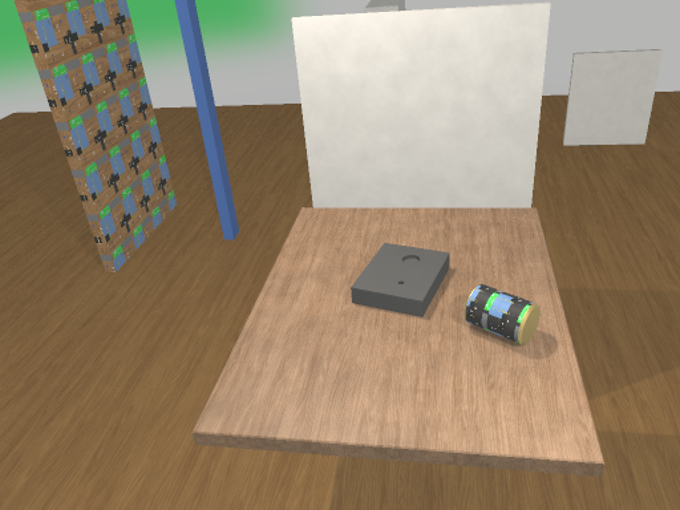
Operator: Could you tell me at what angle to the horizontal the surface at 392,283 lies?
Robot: about 1°
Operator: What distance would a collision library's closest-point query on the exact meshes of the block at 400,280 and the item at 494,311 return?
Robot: about 3.1 inches
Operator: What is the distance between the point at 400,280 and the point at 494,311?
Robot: about 8.2 inches
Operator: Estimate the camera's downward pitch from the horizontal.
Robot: about 31°
